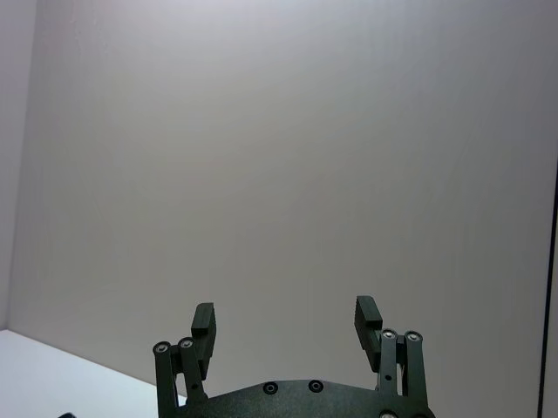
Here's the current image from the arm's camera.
Of the two, the spot at 132,129 and the spot at 364,12, the one nearest the camera is the spot at 364,12.
Of the spot at 93,166 and the spot at 506,98, the shallower in depth is the spot at 506,98.
In this image, the depth of the spot at 120,144 is roughly 0.62 m.
The actual distance between the spot at 58,294 and the spot at 495,295 is close to 0.74 m.
The spot at 58,294 appears at a camera distance of 0.67 m.
From the lens, the spot at 495,295 is about 0.39 m away.
